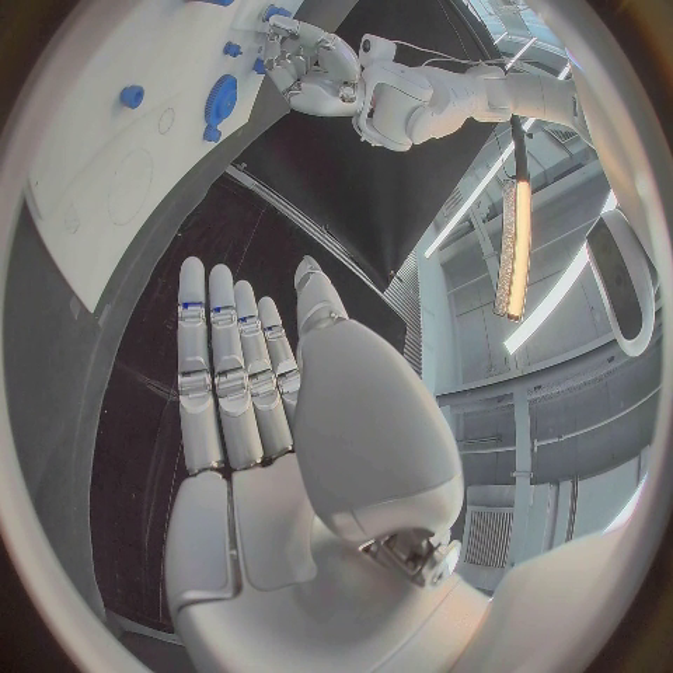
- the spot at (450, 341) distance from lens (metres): 2.606
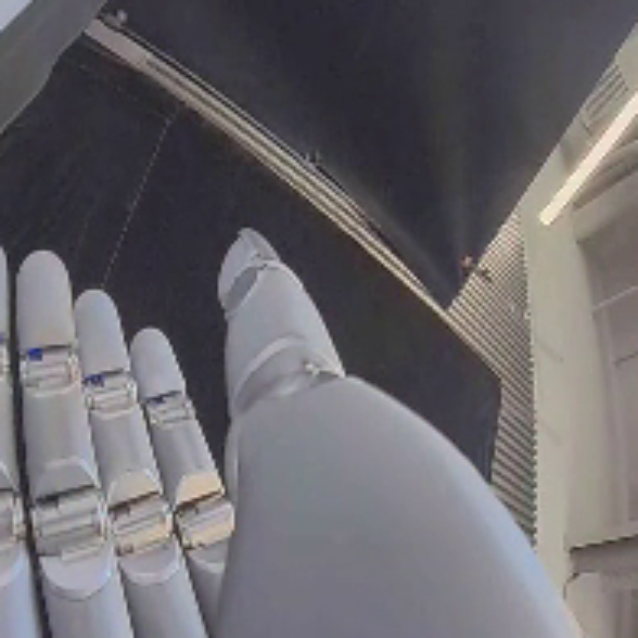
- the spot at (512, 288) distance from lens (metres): 1.987
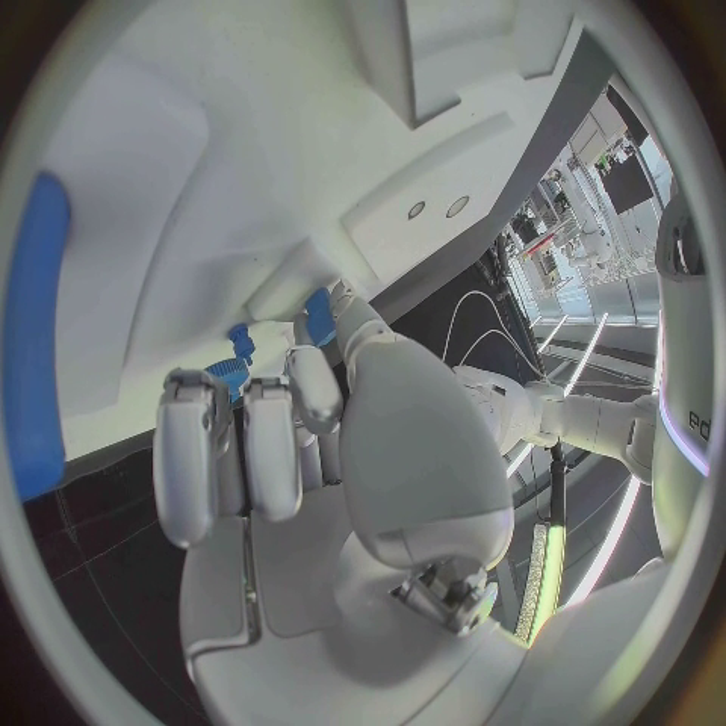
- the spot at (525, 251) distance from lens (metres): 1.764
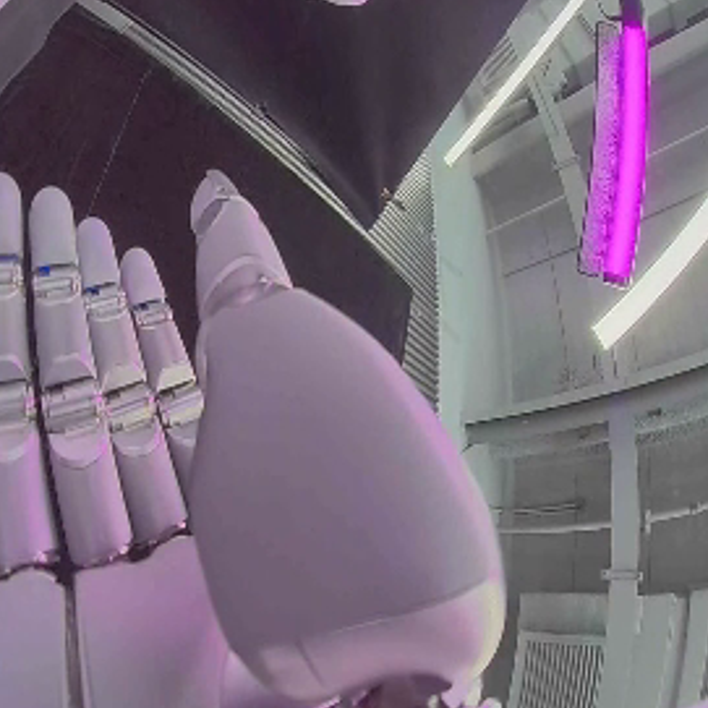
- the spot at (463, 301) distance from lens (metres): 2.631
